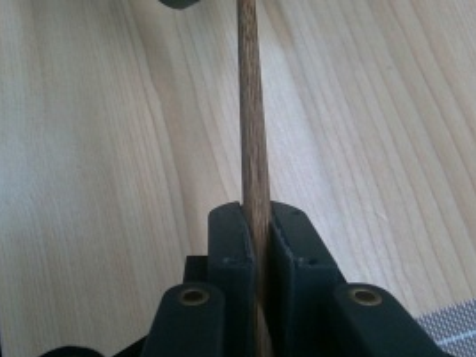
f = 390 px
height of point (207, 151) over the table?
0.000 metres
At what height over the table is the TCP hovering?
0.058 metres
